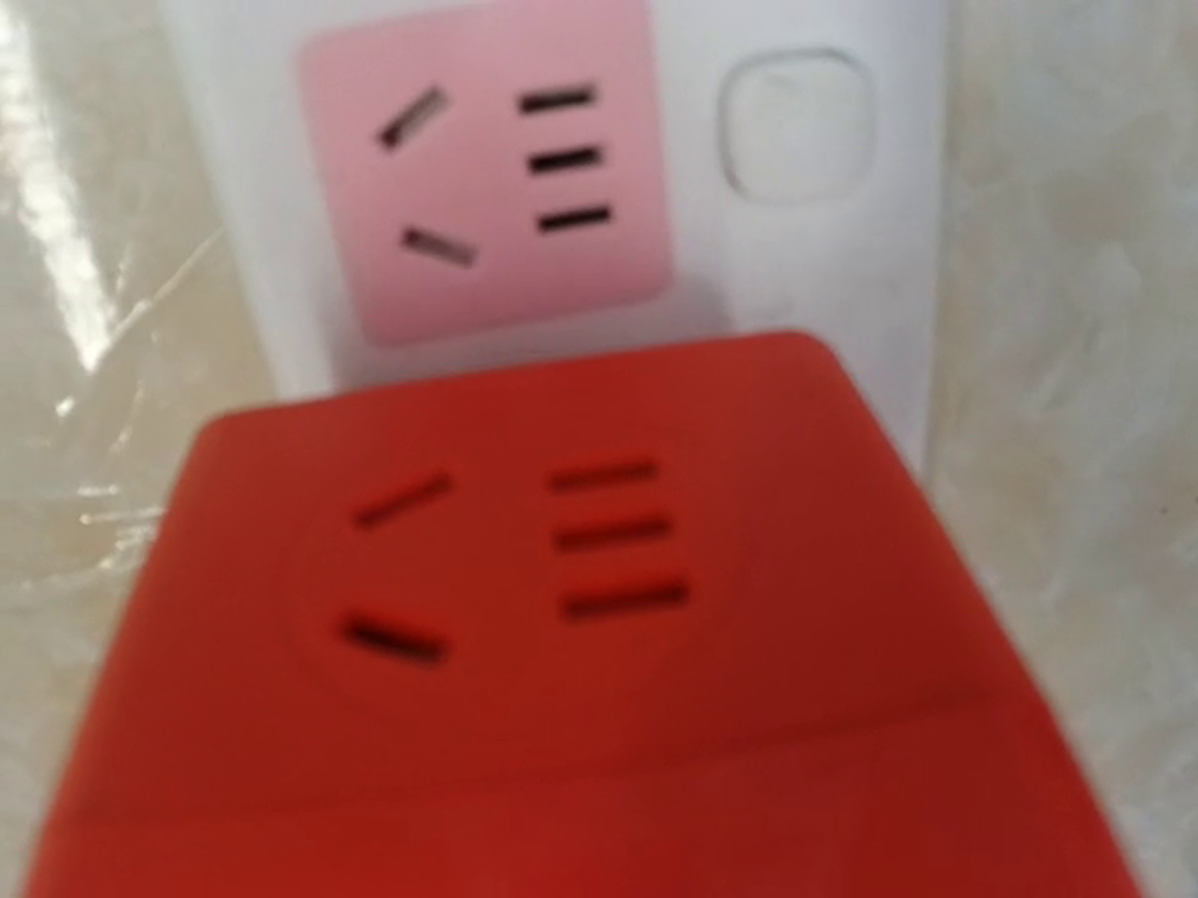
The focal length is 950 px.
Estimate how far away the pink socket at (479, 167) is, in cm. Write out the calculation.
Physical size ~ 3.3 cm
Edge pixels: (328, 195), (660, 134)
Size in pixels = sqrt((660 - 328)**2 + (195 - 134)**2) = 338 px
Distance from the camera = focal length * physical size / size in pixels = 950 * 3.3 / 338 = 9.3 cm
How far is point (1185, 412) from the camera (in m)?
0.17
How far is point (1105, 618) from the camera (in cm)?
19.8
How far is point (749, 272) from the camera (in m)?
0.10
